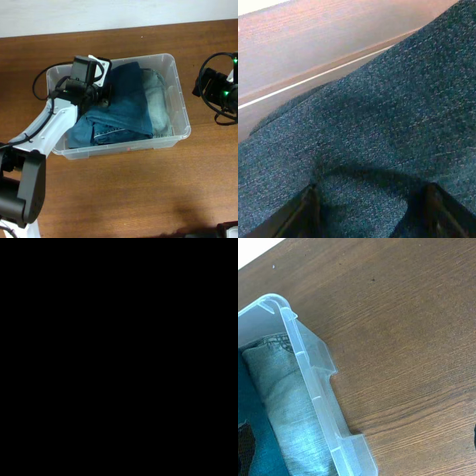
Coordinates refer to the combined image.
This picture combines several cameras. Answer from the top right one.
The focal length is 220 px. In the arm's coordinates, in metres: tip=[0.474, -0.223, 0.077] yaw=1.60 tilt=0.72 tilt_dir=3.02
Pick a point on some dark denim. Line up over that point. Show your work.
Dark denim: pixel (440, 99)
Where the gripper would land: (372, 195)
Offset right in the picture ≈ 0.026 m
Offset up in the picture ≈ 0.040 m
Picture right, in the arm's axes = (cos(yaw), sin(yaw)) = (cos(1.60), sin(1.60)) = (-0.029, 1.000)
Picture up, in the arm's axes = (-sin(yaw), cos(yaw)) = (-1.000, -0.029)
Move = offset right * picture right + offset up * picture up = 0.026 * (-0.029, 1.000) + 0.040 * (-1.000, -0.029) = (-0.041, 0.025) m
New position = tip + move = (0.474, -0.223) + (-0.041, 0.025) = (0.433, -0.198) m
Distance to move = sqrt((-0.041)^2 + 0.025^2) = 0.048 m
Already lined up (within 0.02 m)? 0.048 >= 0.02, so no
